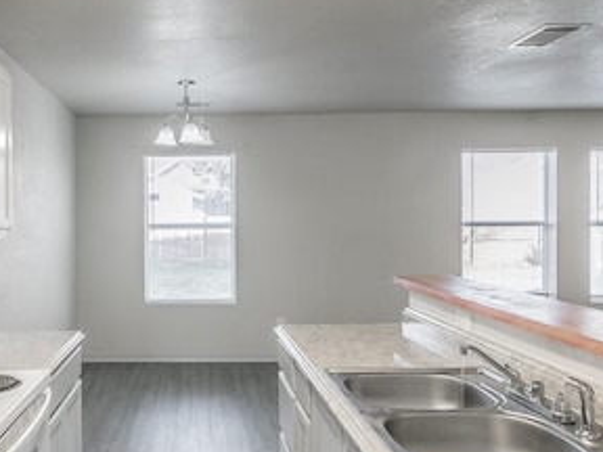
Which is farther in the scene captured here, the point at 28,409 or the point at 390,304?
the point at 390,304

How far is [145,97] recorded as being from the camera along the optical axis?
5.00 m

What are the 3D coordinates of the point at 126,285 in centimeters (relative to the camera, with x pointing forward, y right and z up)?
(592, -171, -58)

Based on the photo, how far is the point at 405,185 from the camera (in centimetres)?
648

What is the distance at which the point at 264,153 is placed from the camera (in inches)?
243

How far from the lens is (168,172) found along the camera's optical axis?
6078 mm

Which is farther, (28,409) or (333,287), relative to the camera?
(333,287)

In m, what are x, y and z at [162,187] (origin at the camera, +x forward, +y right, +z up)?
(6.07, -1.38, 0.39)

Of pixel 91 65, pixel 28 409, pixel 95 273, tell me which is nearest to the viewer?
pixel 28 409

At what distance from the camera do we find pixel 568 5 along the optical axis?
3.37 m

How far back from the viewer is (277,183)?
20.4 ft

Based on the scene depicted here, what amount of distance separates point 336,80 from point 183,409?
2.68 m

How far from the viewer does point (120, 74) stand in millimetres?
4156

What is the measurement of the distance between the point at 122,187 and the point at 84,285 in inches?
40.7

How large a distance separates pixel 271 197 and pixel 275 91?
4.69ft

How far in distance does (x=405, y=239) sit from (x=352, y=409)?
467cm

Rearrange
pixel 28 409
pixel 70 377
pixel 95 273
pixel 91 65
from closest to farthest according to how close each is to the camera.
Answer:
pixel 28 409 < pixel 70 377 < pixel 91 65 < pixel 95 273

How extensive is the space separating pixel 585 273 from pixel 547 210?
677mm

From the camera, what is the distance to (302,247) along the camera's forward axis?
20.6 feet

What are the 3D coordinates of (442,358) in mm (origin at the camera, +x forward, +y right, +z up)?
(2614, 515, -511)

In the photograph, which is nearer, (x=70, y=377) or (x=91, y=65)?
(x=70, y=377)

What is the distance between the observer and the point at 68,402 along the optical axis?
96.3 inches

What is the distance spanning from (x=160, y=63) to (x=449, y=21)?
170 centimetres
